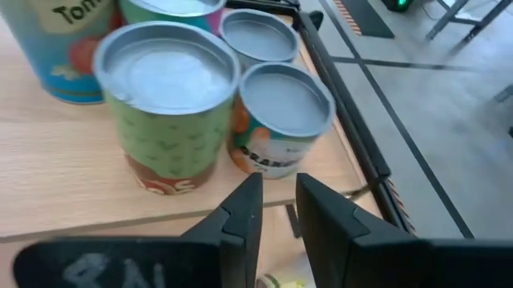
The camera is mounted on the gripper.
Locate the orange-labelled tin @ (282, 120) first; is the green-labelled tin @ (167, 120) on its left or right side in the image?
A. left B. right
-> A
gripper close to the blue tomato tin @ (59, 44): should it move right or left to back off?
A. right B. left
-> A
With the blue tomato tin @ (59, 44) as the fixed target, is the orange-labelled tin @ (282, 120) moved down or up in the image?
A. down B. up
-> B
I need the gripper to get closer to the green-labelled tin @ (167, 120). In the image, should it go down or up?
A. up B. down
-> A
